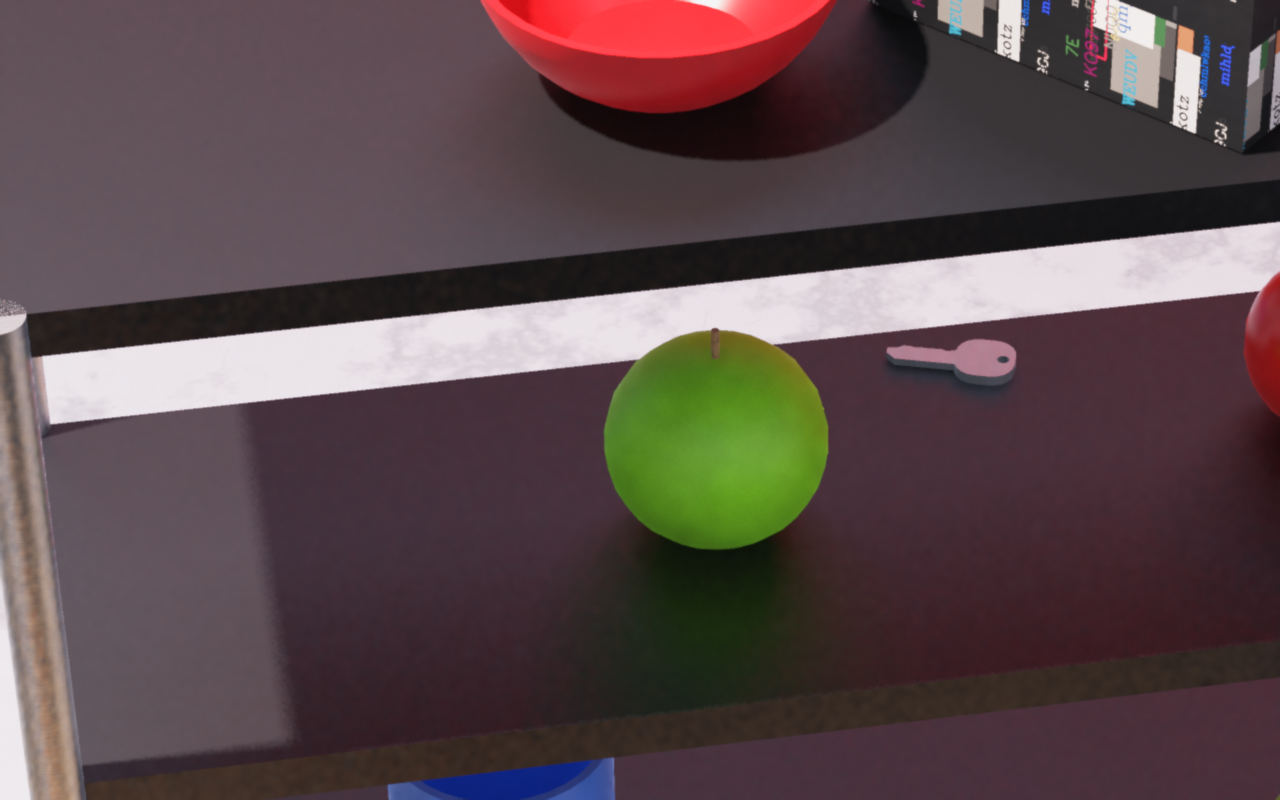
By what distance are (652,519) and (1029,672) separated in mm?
125

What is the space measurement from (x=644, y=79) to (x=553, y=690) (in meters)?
0.203

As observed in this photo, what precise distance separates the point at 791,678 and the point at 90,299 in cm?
25.9

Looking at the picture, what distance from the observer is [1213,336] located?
1.494 m

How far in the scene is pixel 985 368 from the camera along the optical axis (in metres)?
1.476

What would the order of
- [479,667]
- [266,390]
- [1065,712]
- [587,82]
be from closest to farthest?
1. [587,82]
2. [479,667]
3. [1065,712]
4. [266,390]

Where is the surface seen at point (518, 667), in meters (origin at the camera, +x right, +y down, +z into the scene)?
(-0.037, 0.081, 1.367)

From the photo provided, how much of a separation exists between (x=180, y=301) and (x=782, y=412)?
0.733ft

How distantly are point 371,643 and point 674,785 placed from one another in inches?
8.99

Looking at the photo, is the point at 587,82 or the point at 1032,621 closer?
the point at 587,82

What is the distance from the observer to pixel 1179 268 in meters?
3.163

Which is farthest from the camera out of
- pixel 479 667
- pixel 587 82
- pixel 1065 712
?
pixel 1065 712

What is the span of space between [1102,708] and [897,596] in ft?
0.773

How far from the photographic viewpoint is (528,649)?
4.508 feet

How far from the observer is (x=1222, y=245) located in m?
3.184

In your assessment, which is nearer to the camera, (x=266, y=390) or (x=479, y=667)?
(x=479, y=667)

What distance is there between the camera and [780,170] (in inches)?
50.18

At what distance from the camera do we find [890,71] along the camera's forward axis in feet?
4.310

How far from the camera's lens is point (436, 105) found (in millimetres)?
1304

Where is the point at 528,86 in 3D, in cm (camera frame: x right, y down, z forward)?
(-3.2, -9.0, 131.1)

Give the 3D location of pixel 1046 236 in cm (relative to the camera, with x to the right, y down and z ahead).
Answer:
(11.3, -4.6, 126.6)

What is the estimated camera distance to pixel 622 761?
1587 mm
